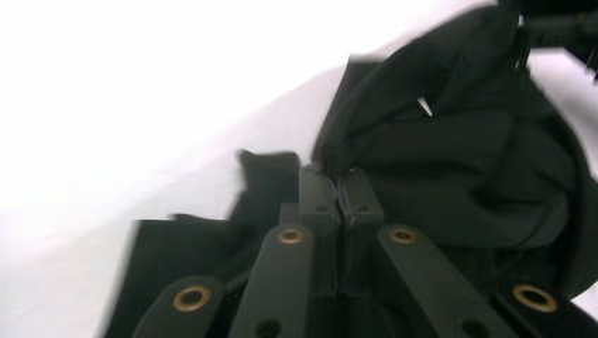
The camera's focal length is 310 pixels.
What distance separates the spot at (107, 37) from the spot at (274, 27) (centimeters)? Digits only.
11.5
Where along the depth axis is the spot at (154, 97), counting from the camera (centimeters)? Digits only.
17.3
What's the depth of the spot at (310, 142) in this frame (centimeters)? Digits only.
19.1
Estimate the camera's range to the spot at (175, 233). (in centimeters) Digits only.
12.6
